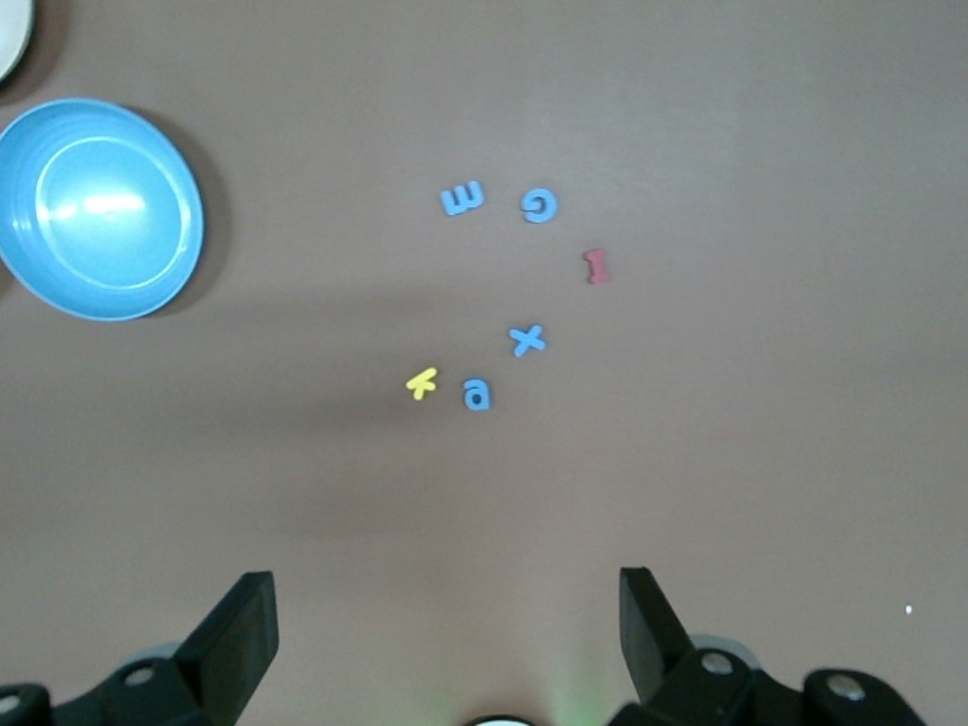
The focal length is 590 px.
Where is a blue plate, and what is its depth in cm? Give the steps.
Pixel: (102, 223)
Endpoints: (101, 102), (101, 319)
Span in the image = 319 - 102 = 217 px
Real span ≈ 19.8 cm
Depth = focal length × real span / span in the image = 590 × 19.8 / 217 = 53.8 cm
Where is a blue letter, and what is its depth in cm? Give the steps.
Pixel: (465, 197)
Endpoints: (443, 204), (481, 192)
Span in the image = √((481 - 443)² + (204 - 192)²) = 40 px
Real span ≈ 3.7 cm
Depth = focal length × real span / span in the image = 590 × 3.7 / 40 = 54.6 cm
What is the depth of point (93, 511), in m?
0.634
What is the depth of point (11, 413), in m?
0.607
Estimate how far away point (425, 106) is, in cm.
53.8
